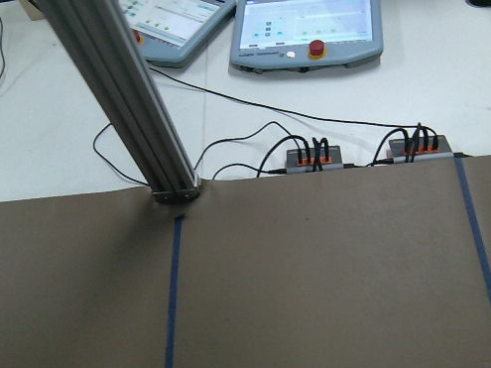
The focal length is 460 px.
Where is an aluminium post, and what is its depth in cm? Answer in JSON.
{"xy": [127, 98], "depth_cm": 51.2}
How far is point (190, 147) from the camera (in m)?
0.85
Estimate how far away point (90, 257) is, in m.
0.66
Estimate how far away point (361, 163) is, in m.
0.78
